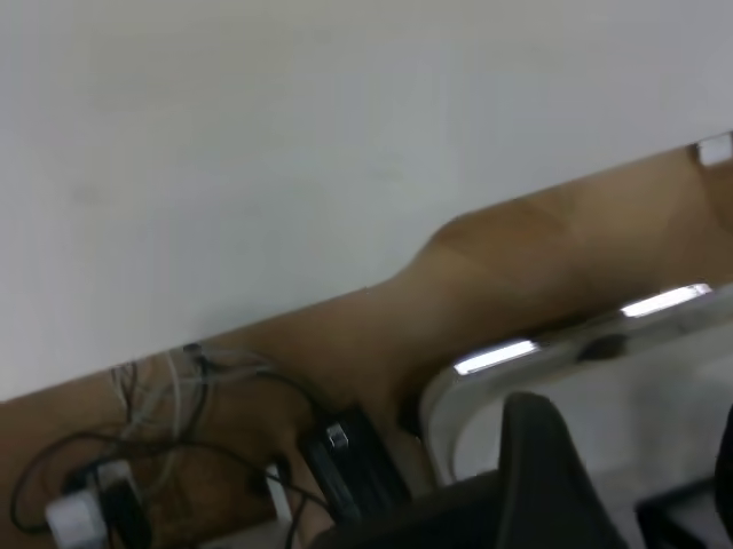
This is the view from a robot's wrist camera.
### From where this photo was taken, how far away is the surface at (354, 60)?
43.1 cm

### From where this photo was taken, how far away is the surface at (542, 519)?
8.1 cm

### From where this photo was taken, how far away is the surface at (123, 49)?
42.1 cm

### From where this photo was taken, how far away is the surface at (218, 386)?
45.1 cm

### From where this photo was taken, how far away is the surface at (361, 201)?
43.2 cm

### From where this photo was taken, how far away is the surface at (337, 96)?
43.0 cm

